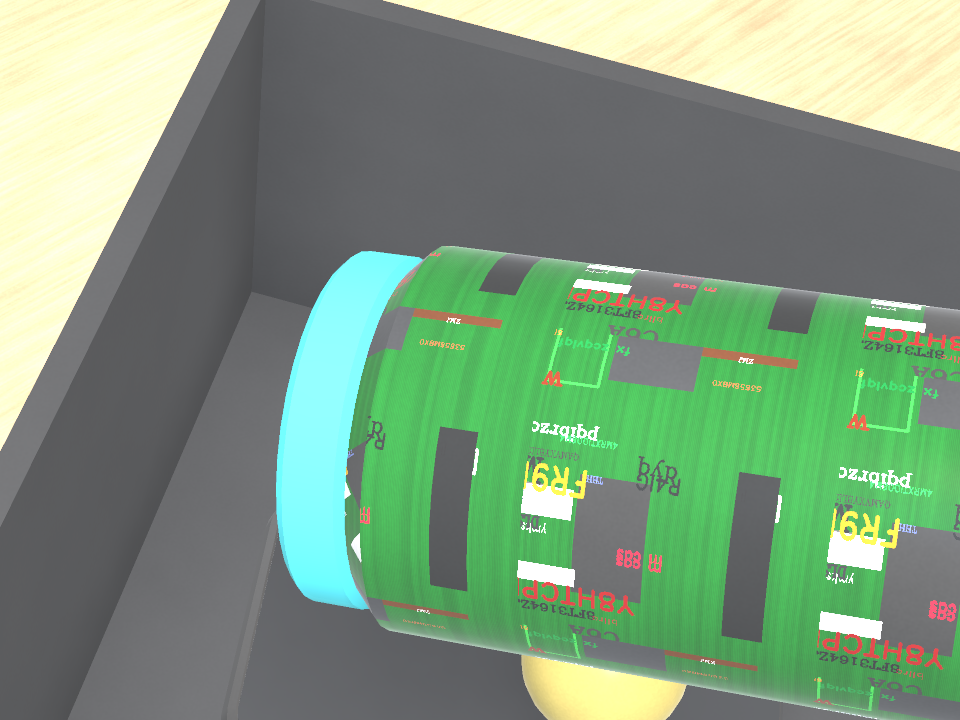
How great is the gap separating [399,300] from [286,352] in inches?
6.48

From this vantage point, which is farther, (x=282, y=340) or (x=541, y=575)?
(x=282, y=340)

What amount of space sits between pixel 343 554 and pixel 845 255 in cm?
17.2

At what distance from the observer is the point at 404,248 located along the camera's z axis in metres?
0.51

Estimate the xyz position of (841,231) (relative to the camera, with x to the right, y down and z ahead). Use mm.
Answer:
(93, -33, 468)

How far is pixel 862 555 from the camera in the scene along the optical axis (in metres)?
0.34

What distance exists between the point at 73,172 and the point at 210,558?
0.15m

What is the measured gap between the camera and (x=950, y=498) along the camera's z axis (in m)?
0.33

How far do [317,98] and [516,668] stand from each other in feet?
0.51

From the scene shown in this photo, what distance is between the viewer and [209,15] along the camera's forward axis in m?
0.62

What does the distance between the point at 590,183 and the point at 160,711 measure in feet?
0.57

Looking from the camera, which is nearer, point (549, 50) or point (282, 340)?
point (549, 50)

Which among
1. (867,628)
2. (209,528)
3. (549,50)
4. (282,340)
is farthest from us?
(282,340)

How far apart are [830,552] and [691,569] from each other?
26 mm

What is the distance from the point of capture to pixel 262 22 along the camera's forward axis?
18.02 inches

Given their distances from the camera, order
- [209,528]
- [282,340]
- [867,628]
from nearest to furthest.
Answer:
[867,628]
[209,528]
[282,340]

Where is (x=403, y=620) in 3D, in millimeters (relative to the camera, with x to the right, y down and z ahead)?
(-16, 54, 378)

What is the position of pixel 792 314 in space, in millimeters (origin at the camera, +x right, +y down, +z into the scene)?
(62, -9, 359)

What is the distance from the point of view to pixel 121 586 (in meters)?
0.47

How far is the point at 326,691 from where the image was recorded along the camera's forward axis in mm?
418

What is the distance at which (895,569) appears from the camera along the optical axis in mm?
334

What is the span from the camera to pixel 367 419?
36.0cm

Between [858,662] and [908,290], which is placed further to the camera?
[908,290]
